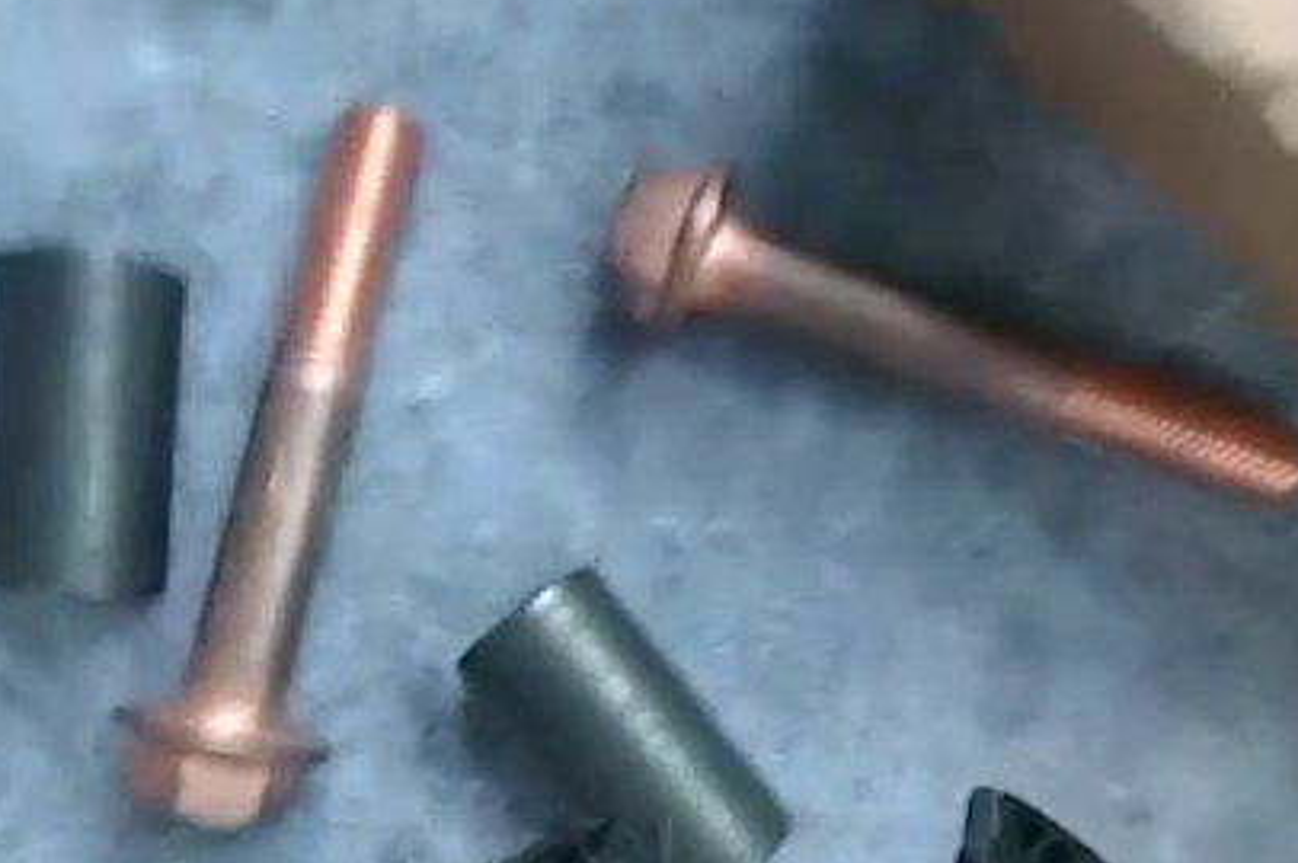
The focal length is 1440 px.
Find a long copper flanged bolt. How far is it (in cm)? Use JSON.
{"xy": [270, 484], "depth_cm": 14.3}
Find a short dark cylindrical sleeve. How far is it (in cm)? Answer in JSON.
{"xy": [621, 739], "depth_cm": 13.7}
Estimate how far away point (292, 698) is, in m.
0.152
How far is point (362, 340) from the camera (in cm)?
14.6
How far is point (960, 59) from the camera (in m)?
0.153
